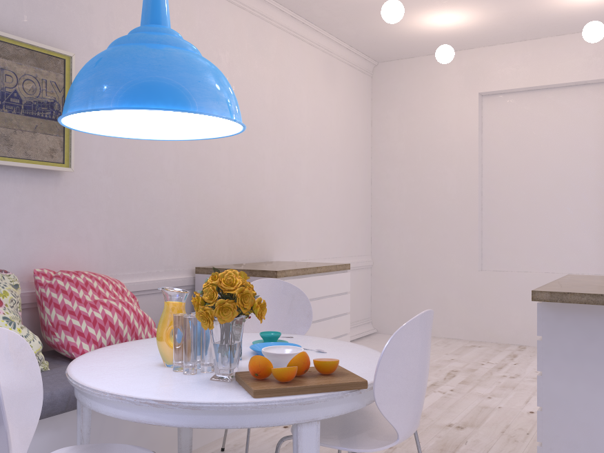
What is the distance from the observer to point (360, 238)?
6.49 meters

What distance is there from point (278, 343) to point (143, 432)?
33.0 inches

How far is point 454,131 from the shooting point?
626 centimetres

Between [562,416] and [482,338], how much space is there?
3.51 meters

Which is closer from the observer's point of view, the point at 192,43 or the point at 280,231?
the point at 192,43

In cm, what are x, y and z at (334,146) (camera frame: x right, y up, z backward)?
(31, 78, -595)

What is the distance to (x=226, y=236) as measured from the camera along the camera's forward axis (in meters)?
4.47

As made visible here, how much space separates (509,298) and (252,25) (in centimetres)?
352

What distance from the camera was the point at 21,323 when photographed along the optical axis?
8.55 ft

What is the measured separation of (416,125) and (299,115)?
164cm

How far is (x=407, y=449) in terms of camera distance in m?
3.08

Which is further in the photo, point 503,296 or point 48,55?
point 503,296

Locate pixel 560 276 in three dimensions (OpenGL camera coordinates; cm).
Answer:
(240, -46, -576)

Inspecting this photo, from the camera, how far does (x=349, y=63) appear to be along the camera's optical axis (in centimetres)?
624

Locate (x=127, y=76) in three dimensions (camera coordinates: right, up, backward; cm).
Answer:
(-47, 41, -164)

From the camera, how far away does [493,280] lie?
606cm

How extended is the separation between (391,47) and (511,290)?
2.67m

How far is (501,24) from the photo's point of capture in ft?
17.9

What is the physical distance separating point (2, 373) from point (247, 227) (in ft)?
10.4

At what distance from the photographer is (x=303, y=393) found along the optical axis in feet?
5.67

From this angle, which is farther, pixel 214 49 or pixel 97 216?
pixel 214 49

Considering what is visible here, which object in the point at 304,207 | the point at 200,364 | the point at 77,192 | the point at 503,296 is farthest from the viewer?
the point at 503,296

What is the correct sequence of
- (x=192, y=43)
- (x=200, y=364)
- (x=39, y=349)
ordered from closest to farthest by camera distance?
1. (x=200, y=364)
2. (x=39, y=349)
3. (x=192, y=43)
